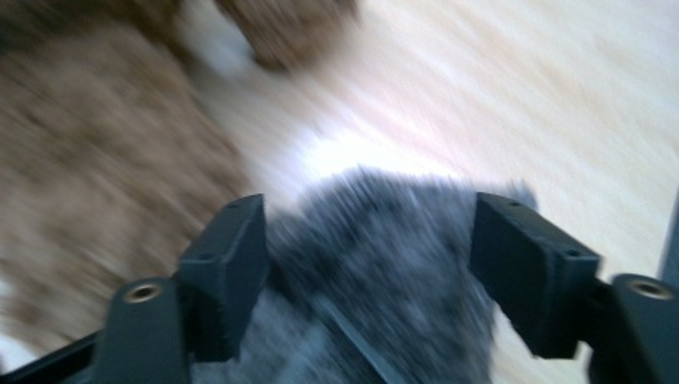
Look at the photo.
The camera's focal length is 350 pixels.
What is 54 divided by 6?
Nine
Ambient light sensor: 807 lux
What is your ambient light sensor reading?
The ambient light sensor reads 807 lux.
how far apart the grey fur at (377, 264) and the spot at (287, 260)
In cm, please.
About 3.7 centimeters, straight-line.
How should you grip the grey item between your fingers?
Gently, since it looks soft
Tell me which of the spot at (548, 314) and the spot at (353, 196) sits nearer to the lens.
Looks like the spot at (548, 314).
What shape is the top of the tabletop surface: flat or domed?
Flat
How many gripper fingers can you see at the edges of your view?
Two
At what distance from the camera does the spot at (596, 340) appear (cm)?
Roughly 6.4 centimeters from the viewpoint.
